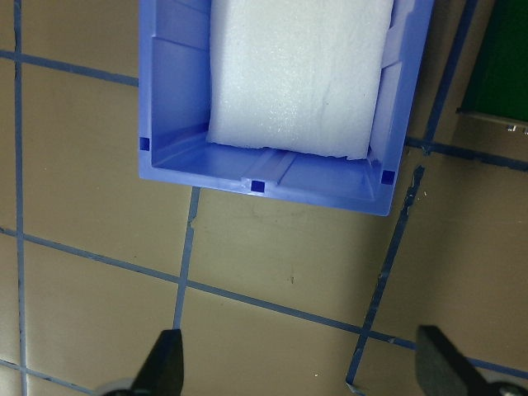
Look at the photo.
Question: Along the line the hand is pointing, how far ahead of the fingertips does the foam at x=295, y=63 lie (inches)?
Answer: 9 inches

